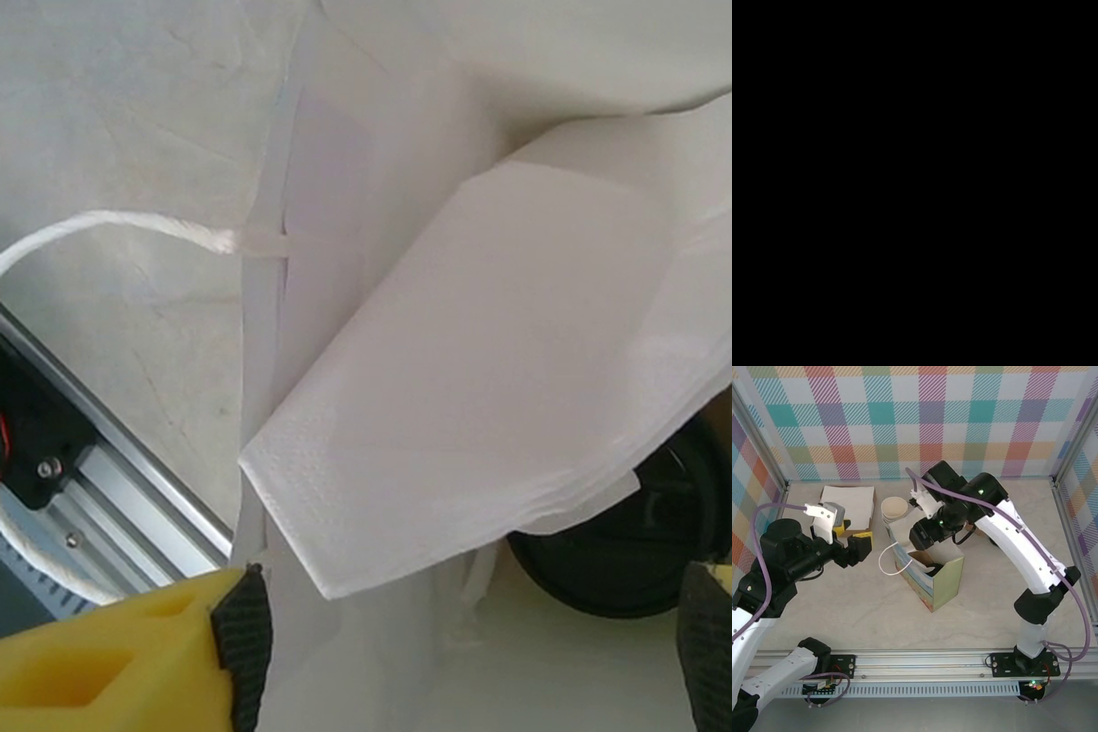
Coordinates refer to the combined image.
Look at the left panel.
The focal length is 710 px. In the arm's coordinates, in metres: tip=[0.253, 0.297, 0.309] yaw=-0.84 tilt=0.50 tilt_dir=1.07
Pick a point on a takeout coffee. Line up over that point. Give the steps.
Takeout coffee: pixel (641, 540)
Going straight down, the gripper lands at: (506, 532)
Gap right in the picture ≈ 0.030 m
Gap up in the picture ≈ -0.038 m
Picture right, in the arm's axes = (cos(yaw), sin(yaw)) = (cos(-0.84), sin(-0.84)) = (0.667, -0.745)
Picture up, in the arm's axes = (-sin(yaw), cos(yaw)) = (0.745, 0.667)
Move = gap right × picture right + gap up × picture up = 0.030 × (0.667, -0.745) + (-0.038) × (0.745, 0.667) = (-0.008, -0.048) m
Goal = tip + move = (0.253, 0.297) + (-0.008, -0.048) = (0.245, 0.249) m
Length of the move = √((-0.008)² + (-0.048)²) = 0.049 m
Lined up before the move (within 0.02 m)? 0.049 ≥ 0.02, so no
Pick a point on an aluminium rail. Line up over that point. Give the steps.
Aluminium rail: pixel (94, 479)
Going straight down, the gripper lands at: (506, 532)
Gap right in the picture ≈ -0.305 m
Gap up in the picture ≈ -0.050 m (as if seen from straight overhead; perspective puts the point's pixel above the landing spot)
Picture right, in the arm's axes = (cos(yaw), sin(yaw)) = (cos(-0.84), sin(-0.84)) = (0.667, -0.745)
Picture up, in the arm's axes = (-sin(yaw), cos(yaw)) = (0.745, 0.667)
Move = gap right × picture right + gap up × picture up = -0.305 × (0.667, -0.745) + (-0.050) × (0.745, 0.667) = (-0.241, 0.194) m
Goal = tip + move = (0.253, 0.297) + (-0.241, 0.194) = (0.012, 0.491) m
Length of the move = √((-0.241)² + 0.194²) = 0.309 m
Lined up before the move (within 0.02 m)? 0.309 ≥ 0.02, so no
